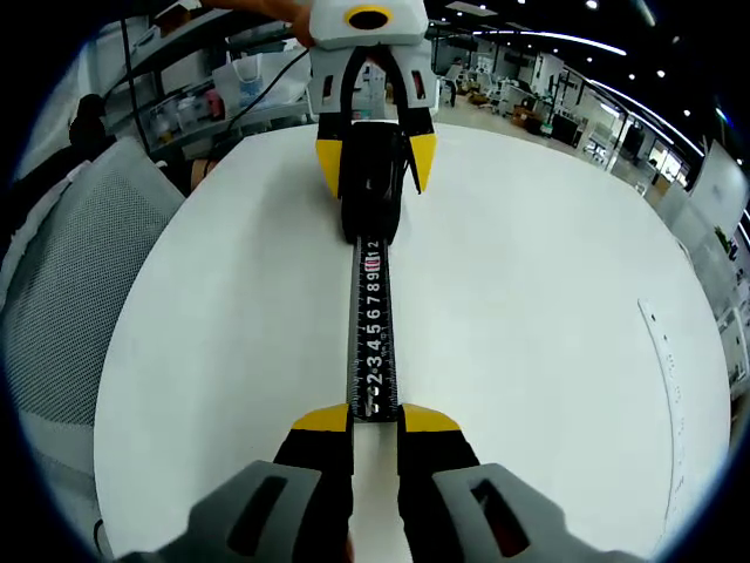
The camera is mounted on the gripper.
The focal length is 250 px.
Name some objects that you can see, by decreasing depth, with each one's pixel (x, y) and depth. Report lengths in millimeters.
cardboard box: [520, 114], 2920 mm
metal shelf: [203, 130], 713 mm

